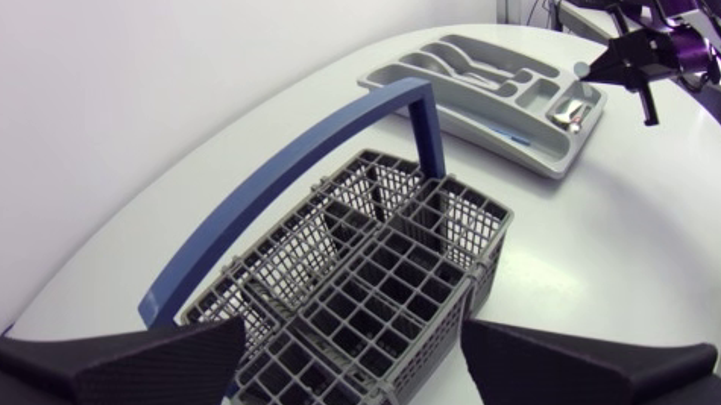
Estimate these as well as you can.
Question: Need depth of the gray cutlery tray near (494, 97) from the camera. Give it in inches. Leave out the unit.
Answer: 17.6

